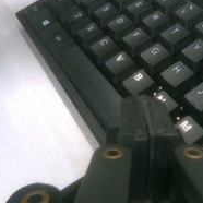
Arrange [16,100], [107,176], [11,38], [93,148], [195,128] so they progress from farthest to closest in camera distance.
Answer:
[11,38], [16,100], [93,148], [195,128], [107,176]

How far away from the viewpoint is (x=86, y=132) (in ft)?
0.47

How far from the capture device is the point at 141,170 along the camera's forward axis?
0.07 meters

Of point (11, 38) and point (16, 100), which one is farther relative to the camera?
point (11, 38)

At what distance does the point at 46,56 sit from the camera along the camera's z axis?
0.17 m

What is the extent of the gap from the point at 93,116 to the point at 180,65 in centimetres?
5.5

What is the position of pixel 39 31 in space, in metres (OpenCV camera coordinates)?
(-0.045, -0.052, 0.177)

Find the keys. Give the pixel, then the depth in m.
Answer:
(202, 94), 0.114 m

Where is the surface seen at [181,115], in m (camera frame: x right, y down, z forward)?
(0.040, 0.007, 0.115)

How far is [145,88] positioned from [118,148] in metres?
0.06

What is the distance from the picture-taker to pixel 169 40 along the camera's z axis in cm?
13.7

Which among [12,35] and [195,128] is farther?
[12,35]

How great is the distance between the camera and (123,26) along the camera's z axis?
15.4 cm

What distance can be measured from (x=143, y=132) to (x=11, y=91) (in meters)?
0.13

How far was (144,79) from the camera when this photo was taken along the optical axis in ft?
0.42

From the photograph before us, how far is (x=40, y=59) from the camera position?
0.611 ft

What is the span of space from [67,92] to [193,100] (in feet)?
0.24

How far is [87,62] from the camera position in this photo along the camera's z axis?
0.15m
